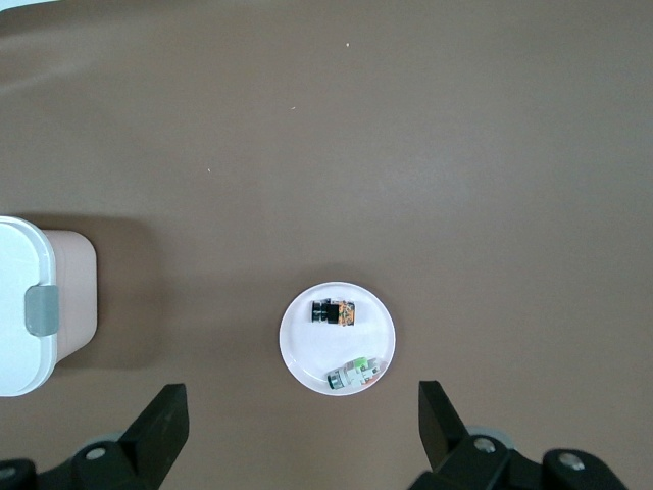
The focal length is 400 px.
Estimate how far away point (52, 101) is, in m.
0.642
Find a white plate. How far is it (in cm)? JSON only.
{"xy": [306, 352], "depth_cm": 64.2}
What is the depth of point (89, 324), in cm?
62.5
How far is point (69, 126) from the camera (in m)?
0.643
